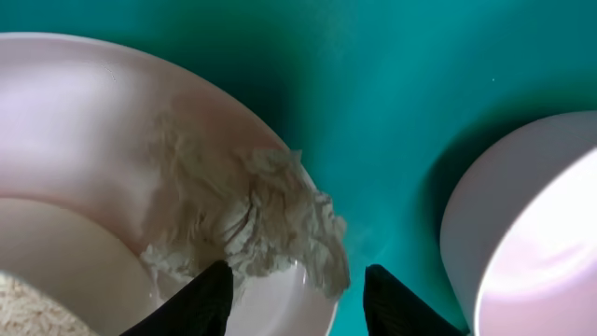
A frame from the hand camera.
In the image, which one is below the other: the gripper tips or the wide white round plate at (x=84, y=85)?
the gripper tips
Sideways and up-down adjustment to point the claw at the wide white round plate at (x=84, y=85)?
left 0.070 meters; up 0.053 meters
